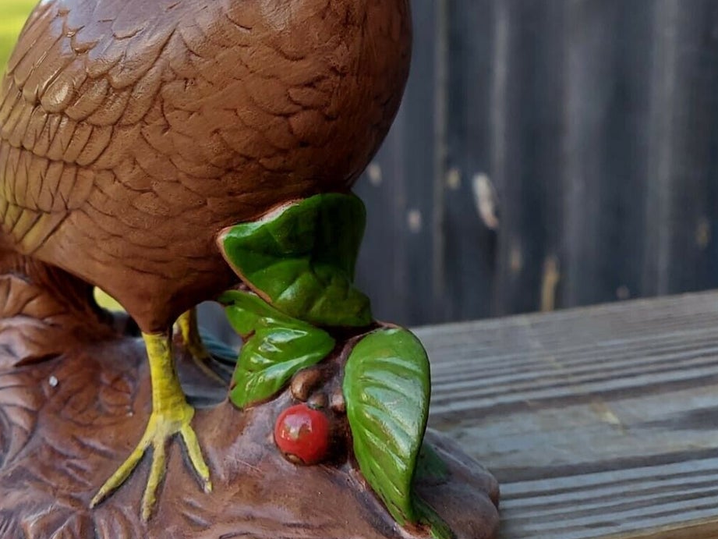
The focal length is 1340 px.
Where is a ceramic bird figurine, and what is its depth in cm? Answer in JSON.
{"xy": [215, 51], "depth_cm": 33.4}
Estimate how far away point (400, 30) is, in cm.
34.8
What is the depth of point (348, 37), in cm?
33.5
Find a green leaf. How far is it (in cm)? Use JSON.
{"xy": [389, 413], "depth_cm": 33.2}
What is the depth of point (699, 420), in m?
0.41
